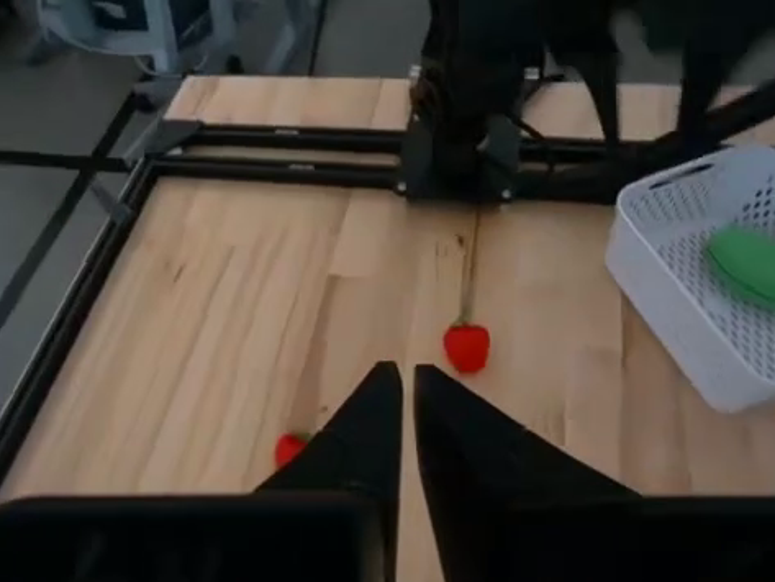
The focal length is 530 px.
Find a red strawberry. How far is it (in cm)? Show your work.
Location: (469, 341)
Edges: (466, 325), (466, 372)
Apparent span = 372 - 325 = 47 px
Actual span ≈ 4.2 cm
Depth = focal length · actual span / apparent span = 530 · 4.2 / 47 = 47.4 cm
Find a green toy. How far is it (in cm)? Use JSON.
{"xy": [756, 263], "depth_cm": 44.2}
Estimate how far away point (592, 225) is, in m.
0.54
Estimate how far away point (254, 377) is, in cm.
50.1
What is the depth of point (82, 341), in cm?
55.1
